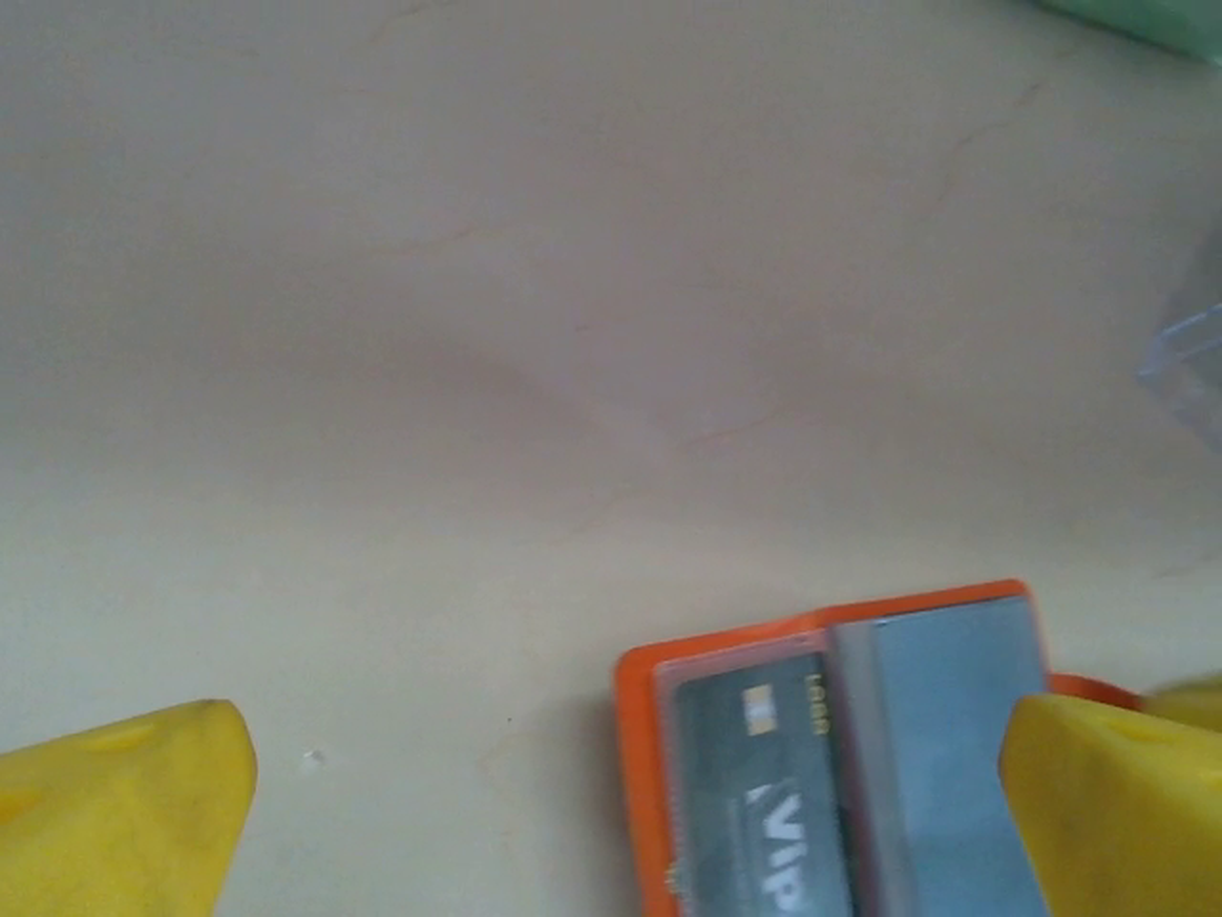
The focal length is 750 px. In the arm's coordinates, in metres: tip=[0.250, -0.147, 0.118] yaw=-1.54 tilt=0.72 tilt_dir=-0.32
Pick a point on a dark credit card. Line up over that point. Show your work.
Dark credit card: at (760, 841)
Going straight down, the gripper lands at: (509, 682)
Error right in the picture ≈ 0.056 m
Error up in the picture ≈ -0.037 m
Picture right, in the arm's axes = (cos(yaw), sin(yaw)) = (cos(-1.54), sin(-1.54)) = (0.031, -1.000)
Picture up, in the arm's axes = (-sin(yaw), cos(yaw)) = (1.000, 0.031)
Move = error right × picture right + error up × picture up = 0.056 × (0.031, -1.000) + (-0.037) × (1.000, 0.031) = (-0.035, -0.057) m
New position = tip + move = (0.250, -0.147) + (-0.035, -0.057) = (0.215, -0.204) m
Distance to move = √((-0.035)² + (-0.057)²) = 0.067 m
Lined up before the move (within 0.02 m)? 0.067 ≥ 0.02, so no
